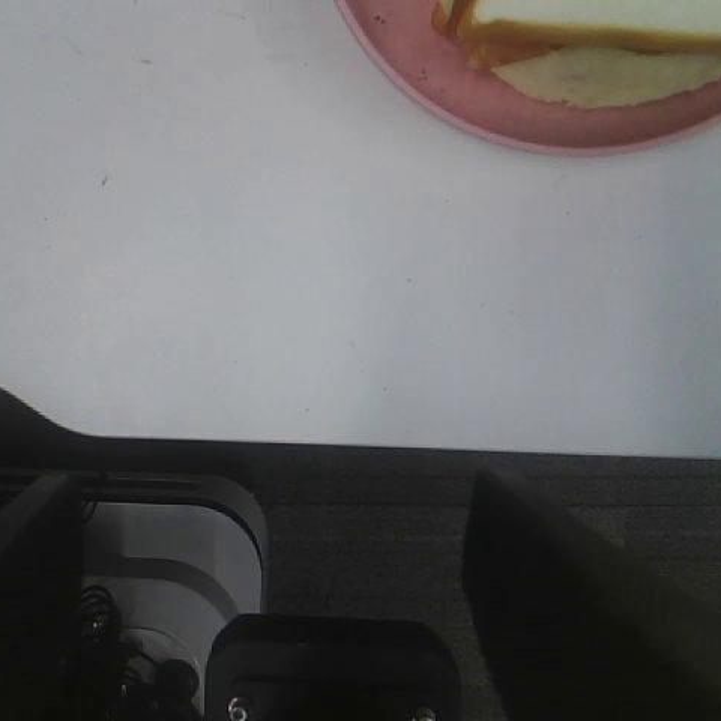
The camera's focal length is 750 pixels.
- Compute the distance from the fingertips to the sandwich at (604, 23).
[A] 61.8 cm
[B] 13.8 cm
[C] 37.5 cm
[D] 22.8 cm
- D
